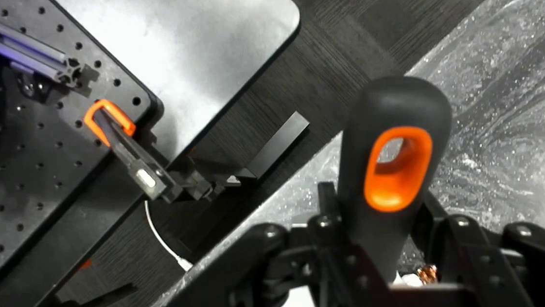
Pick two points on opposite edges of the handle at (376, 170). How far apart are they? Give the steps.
Physical size ≈ 3.6 cm
Opposite edges: (340, 156), (426, 190)
Size in the image = √((426 - 340)² + (190 - 156)²) = 92 px
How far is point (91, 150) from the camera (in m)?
0.331
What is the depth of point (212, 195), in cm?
41.3
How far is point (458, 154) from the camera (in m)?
0.332
